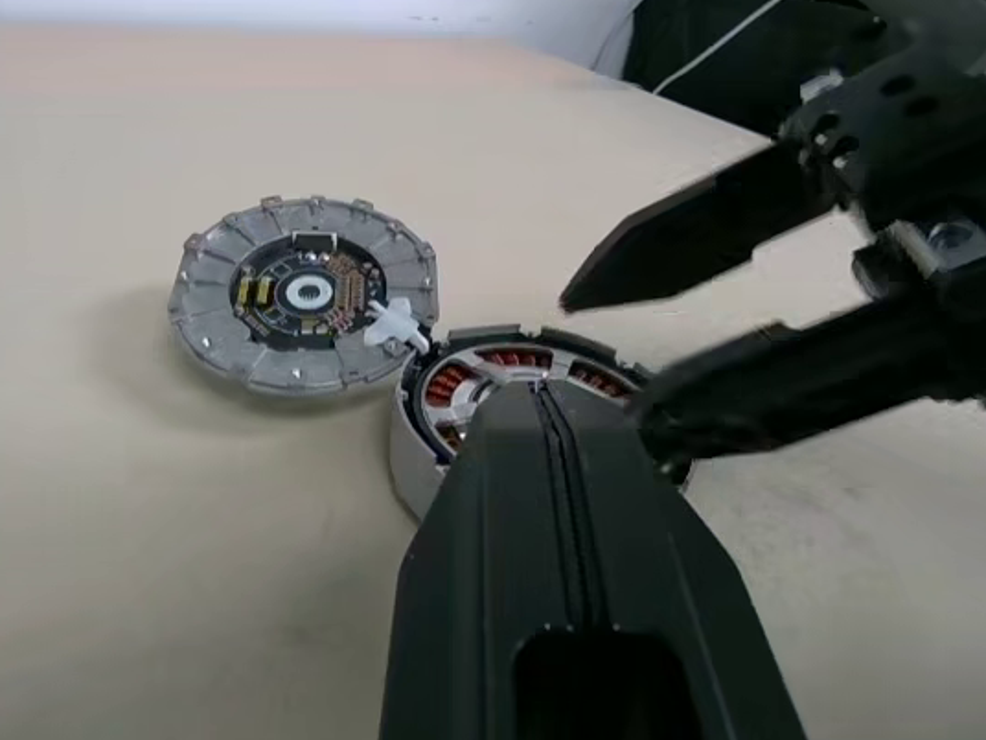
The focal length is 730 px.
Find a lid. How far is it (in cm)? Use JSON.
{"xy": [302, 295], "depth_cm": 24.3}
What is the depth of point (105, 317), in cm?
26.2
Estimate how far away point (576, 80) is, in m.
0.78
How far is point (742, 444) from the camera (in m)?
0.15
